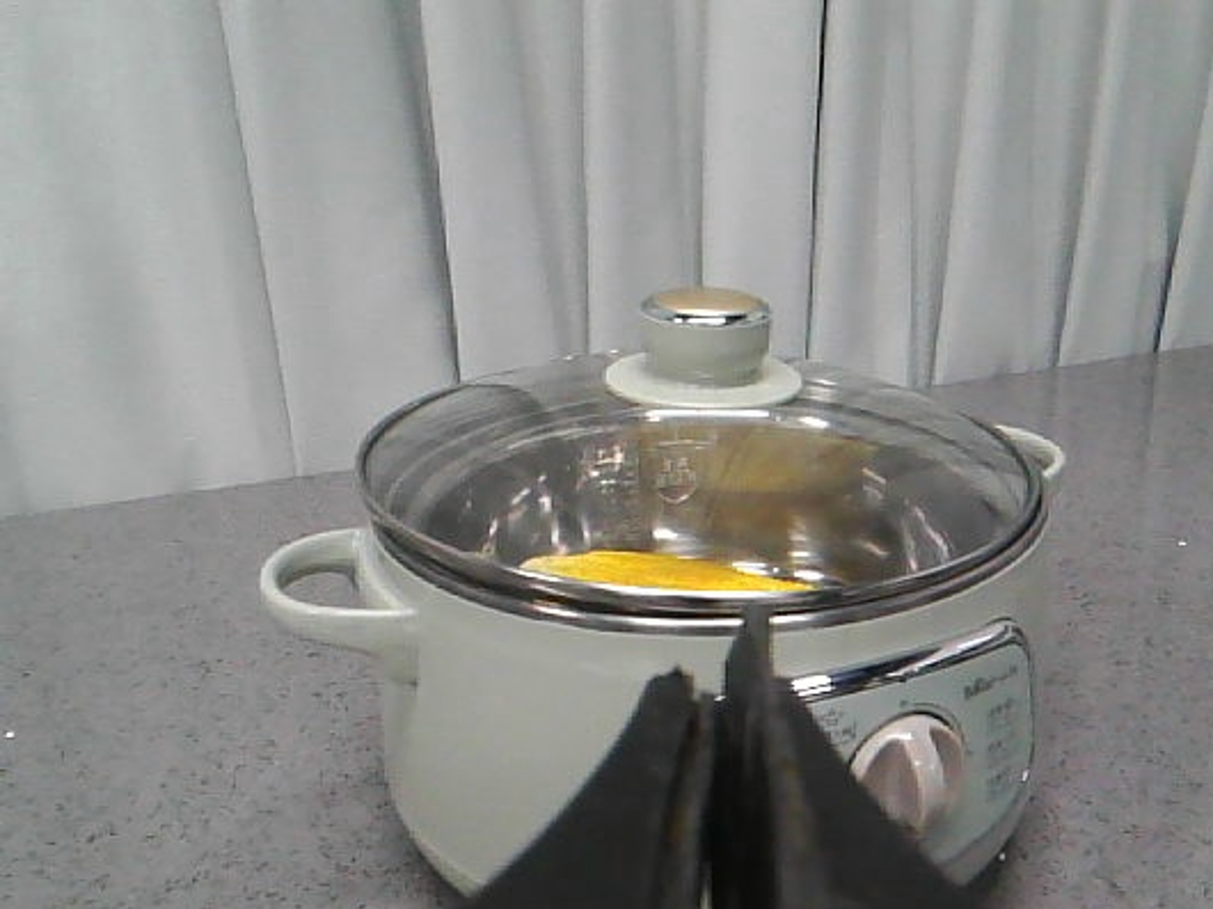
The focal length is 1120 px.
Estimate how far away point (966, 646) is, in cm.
32.8
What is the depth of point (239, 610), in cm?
60.5
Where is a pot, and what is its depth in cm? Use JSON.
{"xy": [527, 704], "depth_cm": 32.2}
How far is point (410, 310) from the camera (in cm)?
78.1
